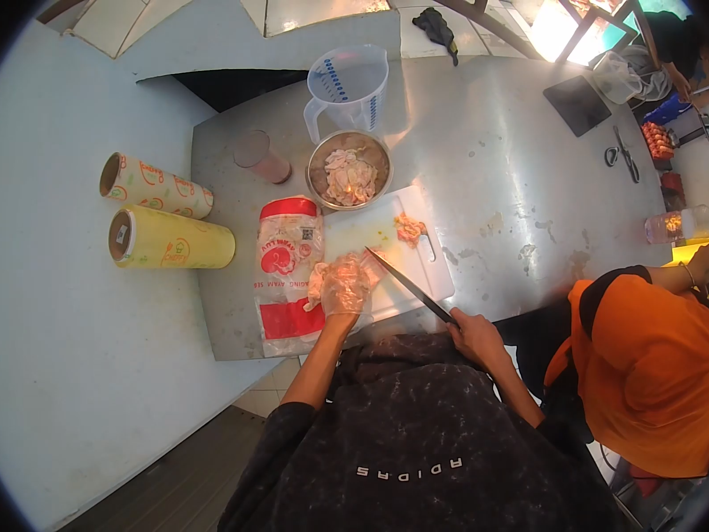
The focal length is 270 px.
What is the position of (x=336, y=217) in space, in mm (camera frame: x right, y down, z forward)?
(-39, -103, 575)

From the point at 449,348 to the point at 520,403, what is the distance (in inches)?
6.47

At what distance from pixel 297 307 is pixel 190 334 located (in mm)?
305

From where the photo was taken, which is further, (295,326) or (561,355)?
(295,326)

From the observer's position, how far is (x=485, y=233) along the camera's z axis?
0.541 metres

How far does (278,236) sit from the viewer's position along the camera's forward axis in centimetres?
55.6

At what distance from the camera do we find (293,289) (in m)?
0.556

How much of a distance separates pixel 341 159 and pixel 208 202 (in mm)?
366

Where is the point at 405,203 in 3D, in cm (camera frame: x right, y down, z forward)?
(10.7, -13.3, 56.2)

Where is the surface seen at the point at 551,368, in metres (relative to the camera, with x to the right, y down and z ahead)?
(0.394, 0.205, 0.411)

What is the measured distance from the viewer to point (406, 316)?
564mm

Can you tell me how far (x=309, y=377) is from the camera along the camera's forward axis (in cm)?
39.7

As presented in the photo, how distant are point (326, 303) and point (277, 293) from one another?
117 mm

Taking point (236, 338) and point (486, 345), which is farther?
point (236, 338)

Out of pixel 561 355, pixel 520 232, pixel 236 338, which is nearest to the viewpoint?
pixel 561 355

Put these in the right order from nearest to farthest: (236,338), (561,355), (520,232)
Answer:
(561,355) → (520,232) → (236,338)

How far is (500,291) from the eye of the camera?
1.745 feet

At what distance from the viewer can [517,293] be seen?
0.525 m

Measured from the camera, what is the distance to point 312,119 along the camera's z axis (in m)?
0.449

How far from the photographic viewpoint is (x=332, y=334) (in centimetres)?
44.3

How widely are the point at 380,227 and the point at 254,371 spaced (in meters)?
0.674

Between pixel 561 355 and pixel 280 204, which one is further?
pixel 280 204

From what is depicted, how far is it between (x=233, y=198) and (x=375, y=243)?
0.380m
